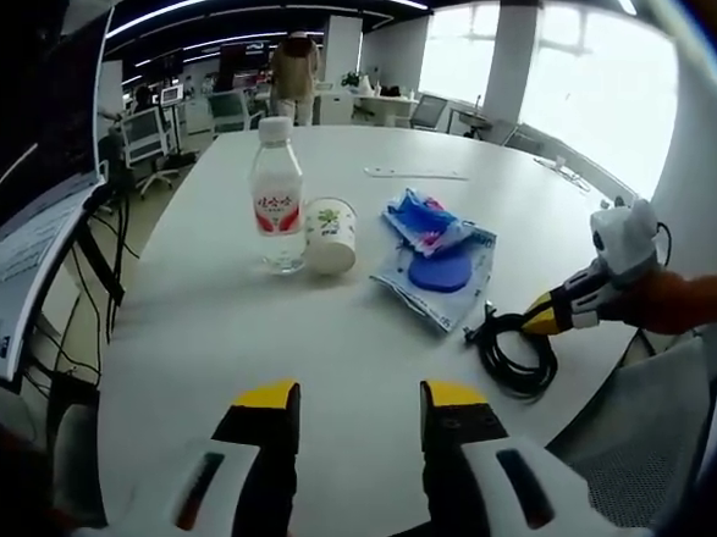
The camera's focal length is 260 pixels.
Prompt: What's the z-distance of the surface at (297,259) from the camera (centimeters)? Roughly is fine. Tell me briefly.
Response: Roughly 29 cm.

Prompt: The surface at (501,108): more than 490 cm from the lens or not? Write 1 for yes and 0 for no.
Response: 0

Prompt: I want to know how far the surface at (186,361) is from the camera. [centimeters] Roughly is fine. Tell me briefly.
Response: 20 cm, roughly.

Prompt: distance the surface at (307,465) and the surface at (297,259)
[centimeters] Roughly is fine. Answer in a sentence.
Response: I get 22 cm.

